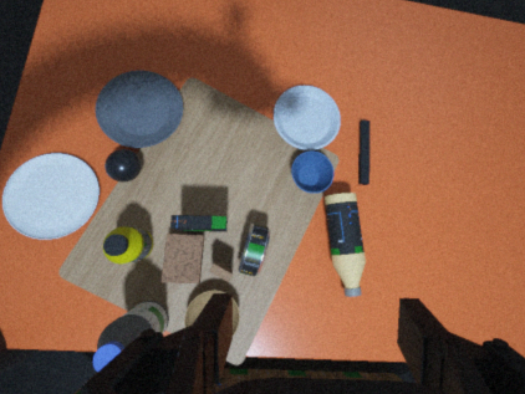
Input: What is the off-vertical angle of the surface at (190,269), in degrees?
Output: 90
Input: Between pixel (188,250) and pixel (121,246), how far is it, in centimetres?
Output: 12
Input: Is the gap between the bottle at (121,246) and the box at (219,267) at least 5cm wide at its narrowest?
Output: Yep
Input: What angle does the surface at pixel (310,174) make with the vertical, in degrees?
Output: 88
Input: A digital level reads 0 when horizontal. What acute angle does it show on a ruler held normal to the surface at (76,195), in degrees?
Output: 90
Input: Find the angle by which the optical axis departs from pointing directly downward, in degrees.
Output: 9
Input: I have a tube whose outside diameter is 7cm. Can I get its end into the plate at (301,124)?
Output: Yep
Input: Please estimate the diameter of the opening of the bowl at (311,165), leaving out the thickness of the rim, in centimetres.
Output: 8
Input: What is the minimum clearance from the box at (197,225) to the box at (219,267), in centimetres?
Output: 5
